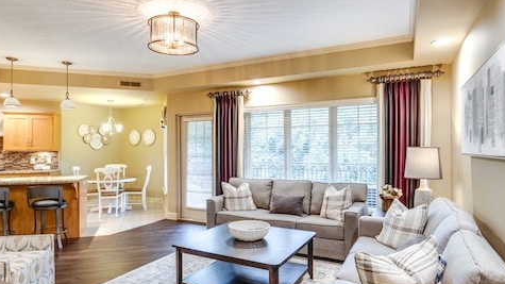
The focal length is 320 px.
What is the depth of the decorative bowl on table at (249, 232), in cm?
307.4
